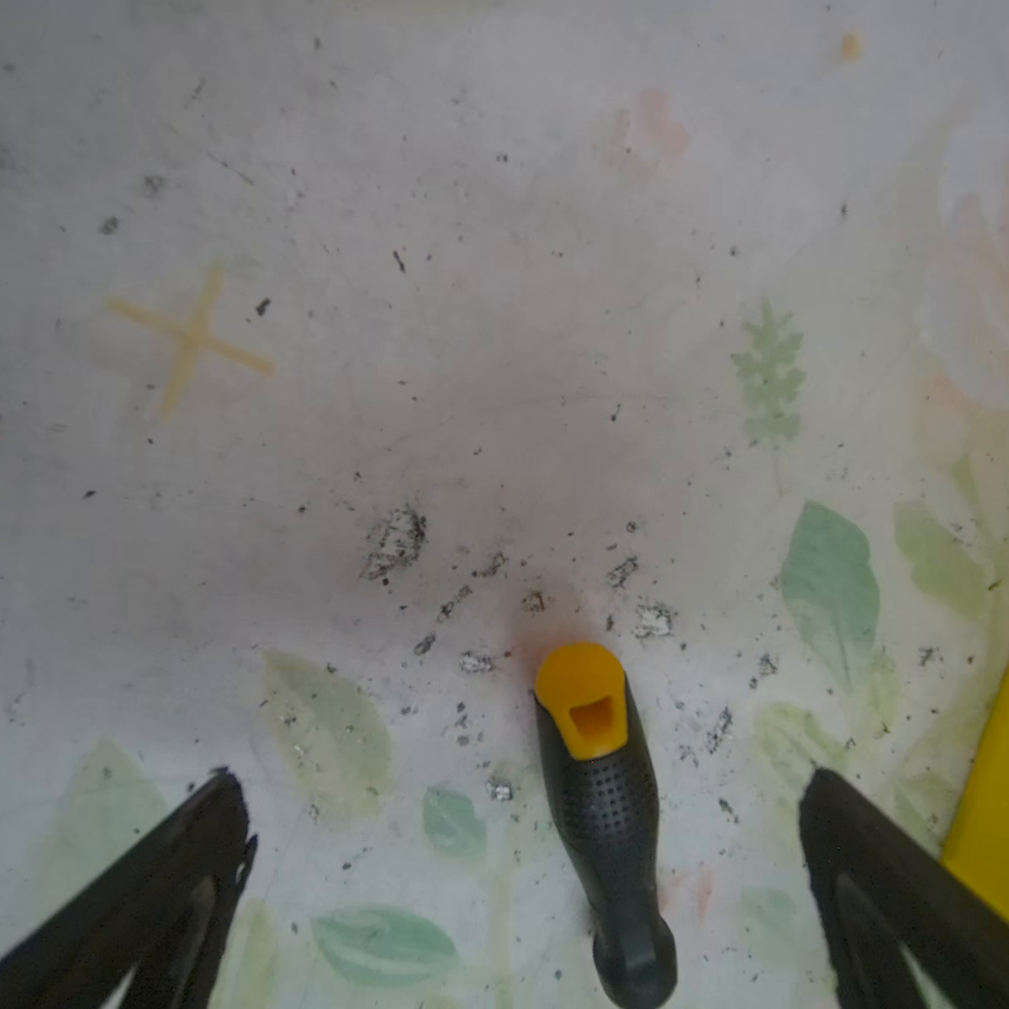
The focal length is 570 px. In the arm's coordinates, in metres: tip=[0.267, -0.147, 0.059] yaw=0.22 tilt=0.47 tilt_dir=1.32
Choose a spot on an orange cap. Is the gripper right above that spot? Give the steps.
Orange cap: at (583, 699)
Spot straight below the gripper: (482, 696)
Error right in the image ≈ 0.019 m
Error up in the image ≈ 0.006 m
Image right, in the arm's axes = (cos(yaw), sin(yaw)) = (cos(0.22), sin(0.22)) = (0.976, 0.218)
Image up, in the arm's axes = (-sin(yaw), cos(yaw)) = (-0.218, 0.976)
Move = error right × image right + error up × image up = 0.019 × (0.976, 0.218) + 0.006 × (-0.218, 0.976) = (0.017, 0.010) m
Target = tip + move = (0.267, -0.147) + (0.017, 0.010) = (0.284, -0.137) m
Distance to move = √(0.017² + 0.010²) = 0.01972 m
Lined up (within 0.02 m)? 0.01972 < 0.02, so yes
